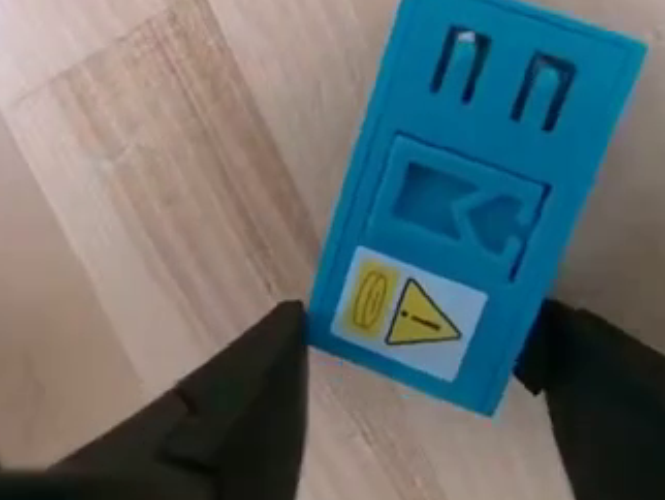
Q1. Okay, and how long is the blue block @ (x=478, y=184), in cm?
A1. Looks like 5.5 centimetres.

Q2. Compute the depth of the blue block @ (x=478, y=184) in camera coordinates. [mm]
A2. Its depth is about 90 millimetres.

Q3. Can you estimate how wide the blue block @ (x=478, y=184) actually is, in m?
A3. Around 0.032 metres, I'd say.

